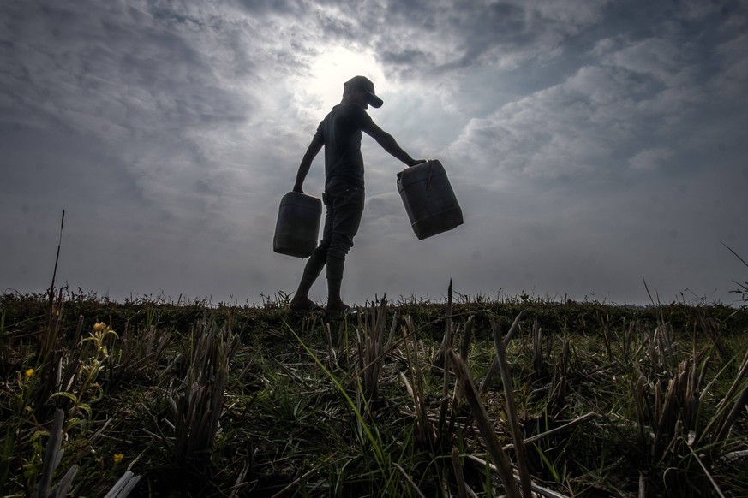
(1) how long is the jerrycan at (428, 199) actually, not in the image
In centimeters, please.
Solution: 46.9cm
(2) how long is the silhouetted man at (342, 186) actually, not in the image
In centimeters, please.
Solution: 165.0cm
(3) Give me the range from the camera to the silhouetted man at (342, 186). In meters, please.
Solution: 3.831m
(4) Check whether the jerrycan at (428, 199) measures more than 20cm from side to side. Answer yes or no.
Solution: Yes
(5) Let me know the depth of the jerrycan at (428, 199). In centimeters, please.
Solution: 362.0cm
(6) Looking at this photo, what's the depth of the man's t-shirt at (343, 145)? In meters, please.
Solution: 3.838m
